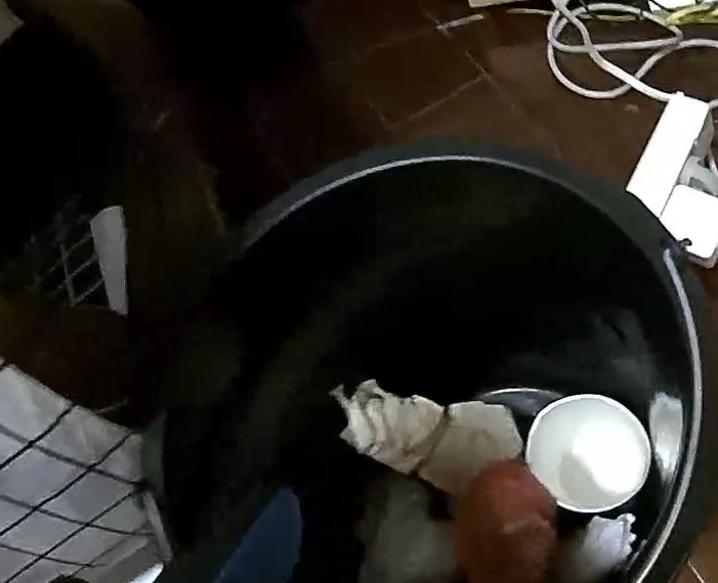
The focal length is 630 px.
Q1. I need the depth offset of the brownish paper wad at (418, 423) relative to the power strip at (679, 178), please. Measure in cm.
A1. -5.9 cm

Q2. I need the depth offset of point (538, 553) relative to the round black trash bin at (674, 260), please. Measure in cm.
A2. 10.4 cm

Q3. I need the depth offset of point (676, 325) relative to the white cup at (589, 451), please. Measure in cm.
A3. -13.4 cm

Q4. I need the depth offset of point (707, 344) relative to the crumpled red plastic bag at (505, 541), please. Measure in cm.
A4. -13.3 cm

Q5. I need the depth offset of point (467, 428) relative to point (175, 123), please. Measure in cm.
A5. -30.2 cm

